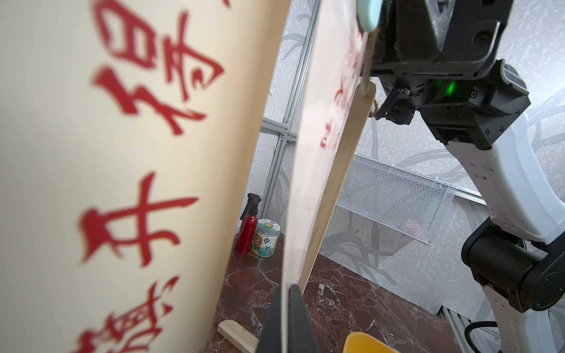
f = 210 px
Is the camera closer to the spot at pixel (x=508, y=41) than to the spot at pixel (x=486, y=40)? No.
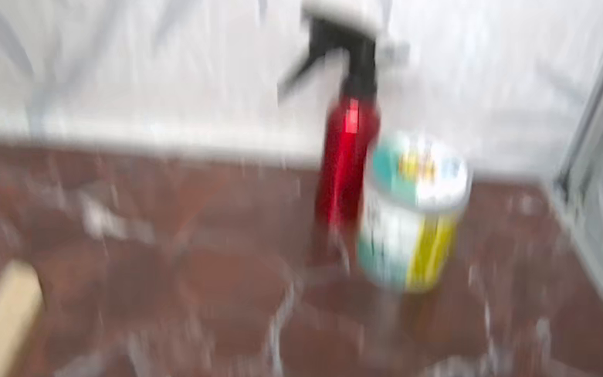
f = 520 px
Is the camera closer to the spot at pixel (x=45, y=152) than to the spot at pixel (x=425, y=309)? No.
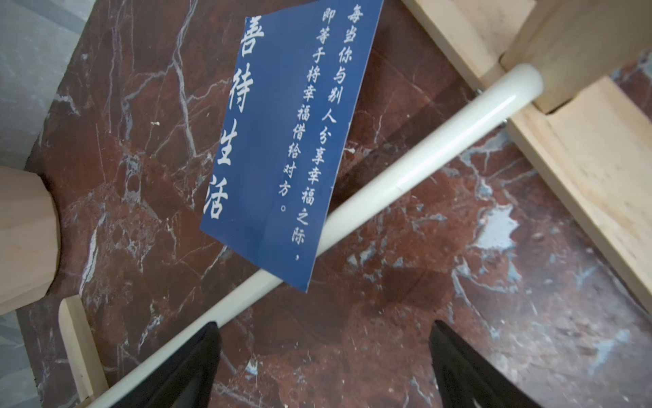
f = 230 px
Is the camera closer to the spot at pixel (x=111, y=28) than to the spot at pixel (x=587, y=325)? No.
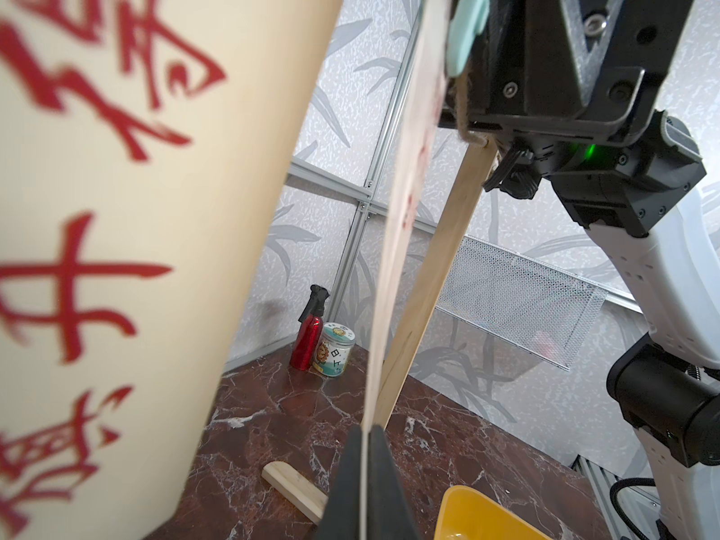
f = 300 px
Is the camera closer to the spot at pixel (x=493, y=503) than to the spot at pixel (x=325, y=131)? Yes.
